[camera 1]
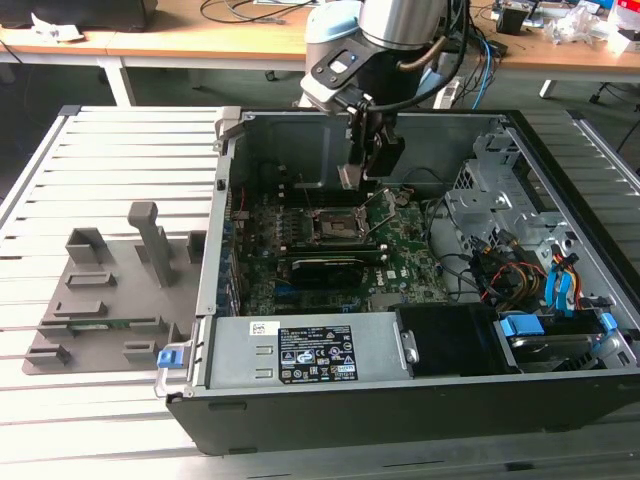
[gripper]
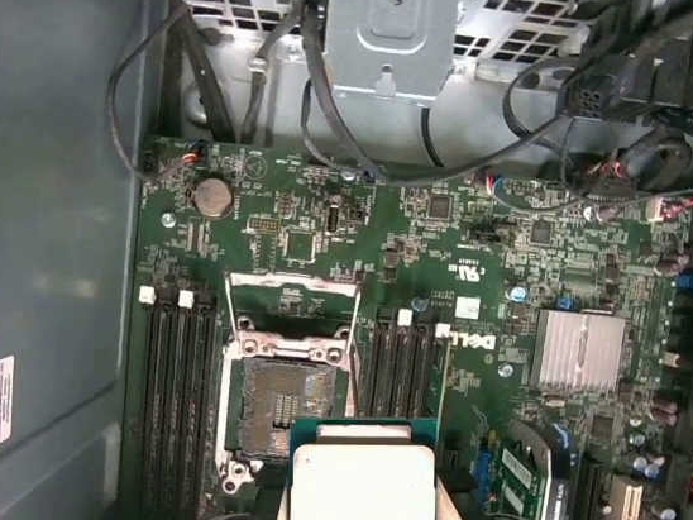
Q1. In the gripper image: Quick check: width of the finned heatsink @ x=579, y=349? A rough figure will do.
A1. 0.05 m

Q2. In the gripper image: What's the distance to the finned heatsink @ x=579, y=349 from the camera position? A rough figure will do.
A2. 0.28 m

